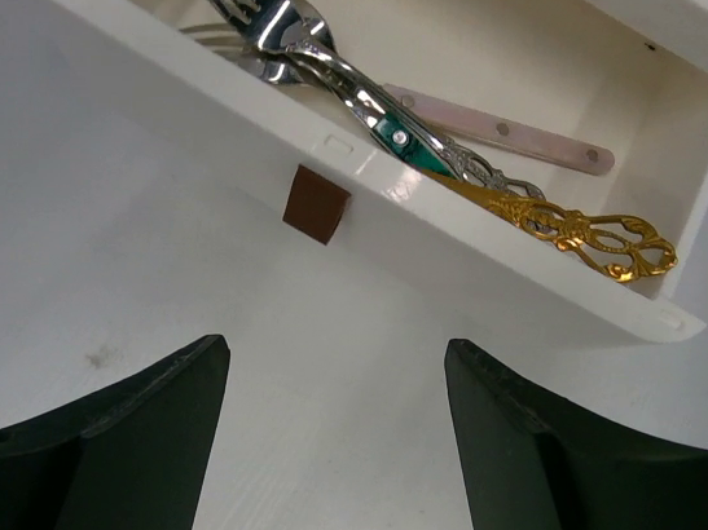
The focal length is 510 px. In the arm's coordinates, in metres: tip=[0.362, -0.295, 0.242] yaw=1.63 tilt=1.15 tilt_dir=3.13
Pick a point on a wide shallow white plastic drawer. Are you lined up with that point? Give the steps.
Wide shallow white plastic drawer: at (505, 44)
Spot straight below the gripper: (294, 394)
Offset right in the image: about 0.085 m
Offset up in the image: about 0.156 m
Image right, in the arm's axes = (cos(yaw), sin(yaw)) = (cos(1.63), sin(1.63)) = (-0.059, 0.998)
Image up, in the arm's axes = (-sin(yaw), cos(yaw)) = (-0.998, -0.059)
Move = offset right * image right + offset up * image up = 0.085 * (-0.059, 0.998) + 0.156 * (-0.998, -0.059) = (-0.161, 0.076) m
New position = tip + move = (0.362, -0.295) + (-0.161, 0.076) = (0.201, -0.219) m
Length of the move = sqrt((-0.161)^2 + 0.076^2) = 0.178 m
Lined up (within 0.02 m)? 0.178 >= 0.02, so no
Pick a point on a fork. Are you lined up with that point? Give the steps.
Fork: at (249, 1)
Spot straight below the gripper: (294, 394)
Offset right in the image: about -0.035 m
Offset up in the image: about 0.149 m
Image right, in the arm's axes = (cos(yaw), sin(yaw)) = (cos(1.63), sin(1.63)) = (-0.059, 0.998)
Image up, in the arm's axes = (-sin(yaw), cos(yaw)) = (-0.998, -0.059)
Move = offset right * image right + offset up * image up = -0.035 * (-0.059, 0.998) + 0.149 * (-0.998, -0.059) = (-0.147, -0.044) m
New position = tip + move = (0.362, -0.295) + (-0.147, -0.044) = (0.215, -0.339) m
Length of the move = sqrt((-0.147)^2 + (-0.044)^2) = 0.153 m
Lined up (within 0.02 m)? 0.153 >= 0.02, so no
